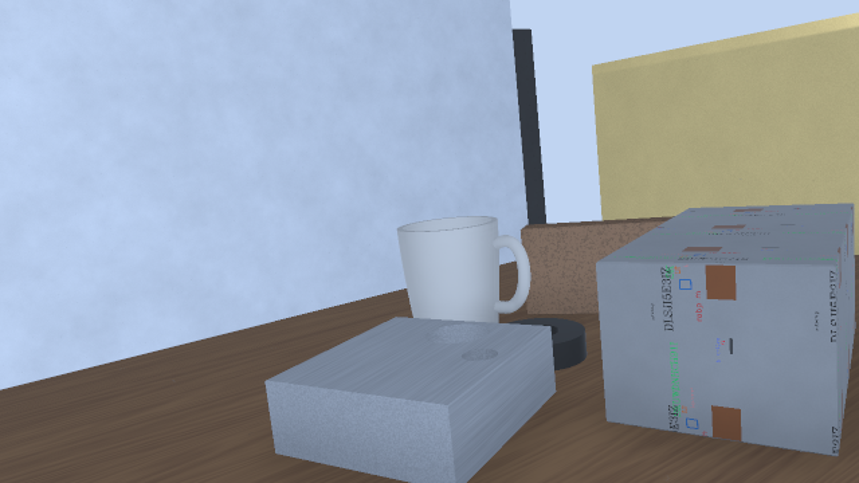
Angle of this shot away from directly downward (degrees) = 82 deg
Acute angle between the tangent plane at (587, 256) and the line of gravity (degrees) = 0 deg
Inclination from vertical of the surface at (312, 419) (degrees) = 0 deg
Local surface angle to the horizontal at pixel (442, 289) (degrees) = 85 deg
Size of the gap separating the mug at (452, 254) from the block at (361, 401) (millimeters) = 65mm
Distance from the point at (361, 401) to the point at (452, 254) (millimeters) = 209mm
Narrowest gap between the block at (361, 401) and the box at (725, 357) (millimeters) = 42mm
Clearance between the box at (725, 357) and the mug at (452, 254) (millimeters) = 108mm
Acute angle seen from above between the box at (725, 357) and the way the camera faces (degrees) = 35 deg
